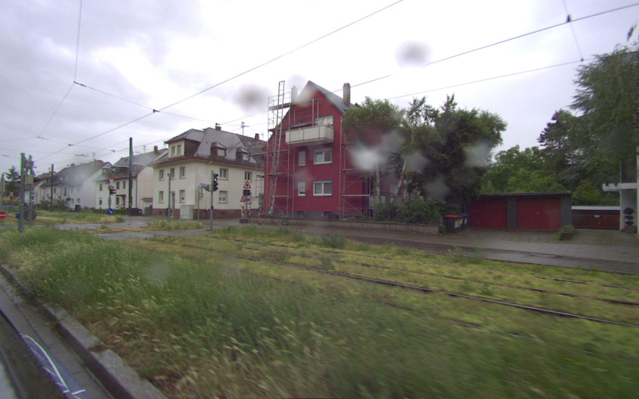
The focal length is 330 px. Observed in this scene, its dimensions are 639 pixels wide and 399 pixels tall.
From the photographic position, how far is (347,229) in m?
23.4

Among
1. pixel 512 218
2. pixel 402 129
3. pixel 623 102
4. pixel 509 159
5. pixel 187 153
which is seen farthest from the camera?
pixel 509 159

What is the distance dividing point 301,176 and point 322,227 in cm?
659

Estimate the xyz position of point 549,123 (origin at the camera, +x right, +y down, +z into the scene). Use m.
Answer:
(35.11, -10.88, 49.66)

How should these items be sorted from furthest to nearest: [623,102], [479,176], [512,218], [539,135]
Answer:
[539,135]
[479,176]
[512,218]
[623,102]

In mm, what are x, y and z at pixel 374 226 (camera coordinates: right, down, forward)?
(3970, 1811, 21904)

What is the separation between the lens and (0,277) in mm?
7078

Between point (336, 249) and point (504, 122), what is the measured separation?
18.7 m

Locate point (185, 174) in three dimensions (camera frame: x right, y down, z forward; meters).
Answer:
(-15.14, -2.72, 38.95)

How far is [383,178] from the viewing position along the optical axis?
92.9 feet

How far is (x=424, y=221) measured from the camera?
65.0ft

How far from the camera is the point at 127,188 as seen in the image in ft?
191

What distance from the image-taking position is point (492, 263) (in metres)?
8.95

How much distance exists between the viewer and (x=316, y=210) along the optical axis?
28759 millimetres

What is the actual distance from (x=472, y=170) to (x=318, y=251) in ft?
43.9

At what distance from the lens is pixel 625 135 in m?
13.6

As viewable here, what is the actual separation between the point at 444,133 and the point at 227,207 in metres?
28.5

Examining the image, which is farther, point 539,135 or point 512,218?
point 539,135

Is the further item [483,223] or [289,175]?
[289,175]

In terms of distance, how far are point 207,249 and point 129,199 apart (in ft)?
176

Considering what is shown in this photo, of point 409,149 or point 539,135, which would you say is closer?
point 409,149

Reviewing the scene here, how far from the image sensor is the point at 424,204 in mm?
19887

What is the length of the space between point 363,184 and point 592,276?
19385 mm
